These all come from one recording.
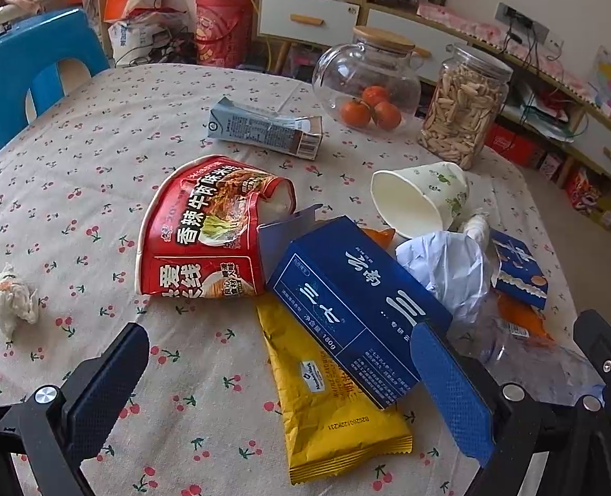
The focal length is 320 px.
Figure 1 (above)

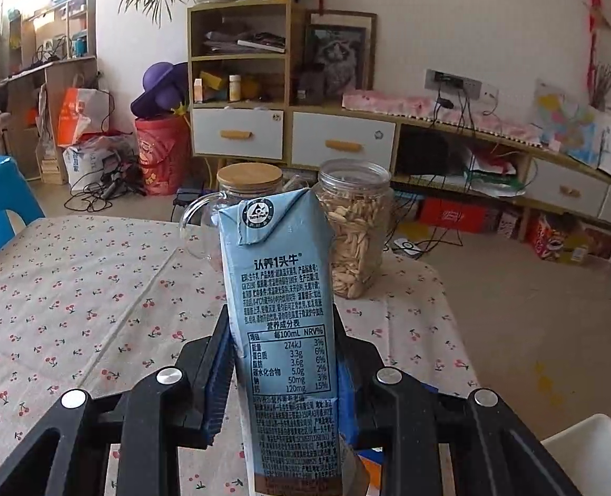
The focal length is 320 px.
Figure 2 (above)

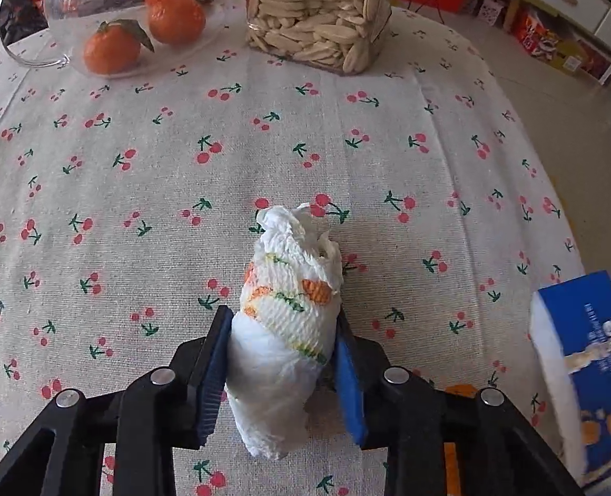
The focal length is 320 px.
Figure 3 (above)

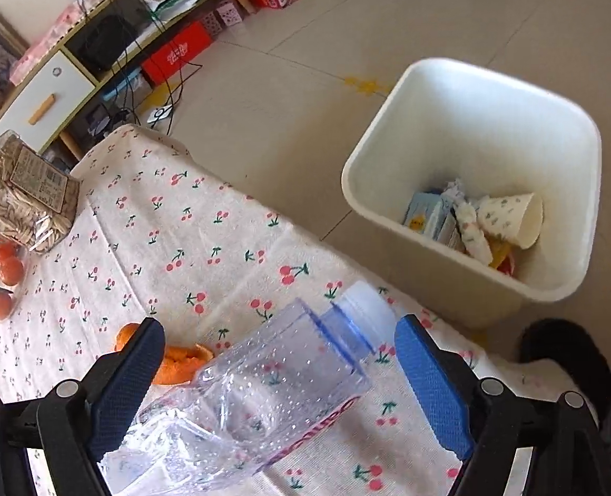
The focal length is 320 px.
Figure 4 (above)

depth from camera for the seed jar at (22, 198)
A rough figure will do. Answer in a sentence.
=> I'd say 24 cm.
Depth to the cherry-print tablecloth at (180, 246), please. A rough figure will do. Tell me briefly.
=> 23 cm from the camera.
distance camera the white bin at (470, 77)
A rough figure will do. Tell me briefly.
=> About 29 cm from the camera.
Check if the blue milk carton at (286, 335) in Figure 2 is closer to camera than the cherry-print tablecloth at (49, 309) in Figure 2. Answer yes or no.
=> Yes
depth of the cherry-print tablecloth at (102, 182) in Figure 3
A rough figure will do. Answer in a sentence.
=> It's roughly 14 cm from the lens.
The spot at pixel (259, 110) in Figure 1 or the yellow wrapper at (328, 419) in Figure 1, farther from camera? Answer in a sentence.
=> I'd go with the spot at pixel (259, 110) in Figure 1.
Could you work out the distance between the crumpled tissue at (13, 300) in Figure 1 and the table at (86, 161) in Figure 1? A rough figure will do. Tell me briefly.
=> Approximately 19 cm.
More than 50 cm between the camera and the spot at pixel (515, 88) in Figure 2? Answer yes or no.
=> Yes
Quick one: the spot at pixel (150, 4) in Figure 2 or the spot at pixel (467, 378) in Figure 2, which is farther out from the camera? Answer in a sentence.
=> My answer is the spot at pixel (150, 4) in Figure 2.
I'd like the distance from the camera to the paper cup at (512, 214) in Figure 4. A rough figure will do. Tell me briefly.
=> Looks like 34 cm.
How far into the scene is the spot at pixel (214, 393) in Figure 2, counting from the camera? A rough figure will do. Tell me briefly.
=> Maybe 8 cm.
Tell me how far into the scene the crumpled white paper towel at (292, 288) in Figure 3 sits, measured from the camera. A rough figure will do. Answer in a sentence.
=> That's 10 cm.
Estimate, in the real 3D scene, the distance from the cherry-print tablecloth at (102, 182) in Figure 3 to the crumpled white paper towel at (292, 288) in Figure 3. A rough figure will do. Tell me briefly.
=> Straight line: 12 cm.
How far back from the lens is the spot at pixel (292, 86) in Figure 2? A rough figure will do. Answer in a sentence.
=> I'd say 106 cm.
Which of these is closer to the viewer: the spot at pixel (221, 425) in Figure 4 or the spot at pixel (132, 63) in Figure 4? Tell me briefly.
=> Closer: the spot at pixel (221, 425) in Figure 4
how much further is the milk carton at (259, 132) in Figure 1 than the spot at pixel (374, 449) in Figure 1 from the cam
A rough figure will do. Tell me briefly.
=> By about 15 cm.
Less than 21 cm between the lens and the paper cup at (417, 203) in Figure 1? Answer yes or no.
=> No
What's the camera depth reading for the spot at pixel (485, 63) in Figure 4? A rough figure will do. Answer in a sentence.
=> It's about 60 cm away.
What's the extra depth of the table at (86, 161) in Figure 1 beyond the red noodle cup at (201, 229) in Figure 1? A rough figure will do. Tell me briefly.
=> 9 cm farther.
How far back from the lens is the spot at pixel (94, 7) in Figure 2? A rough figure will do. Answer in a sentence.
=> Its depth is about 114 cm.
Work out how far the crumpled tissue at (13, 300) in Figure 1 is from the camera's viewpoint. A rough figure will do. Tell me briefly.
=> About 16 cm.
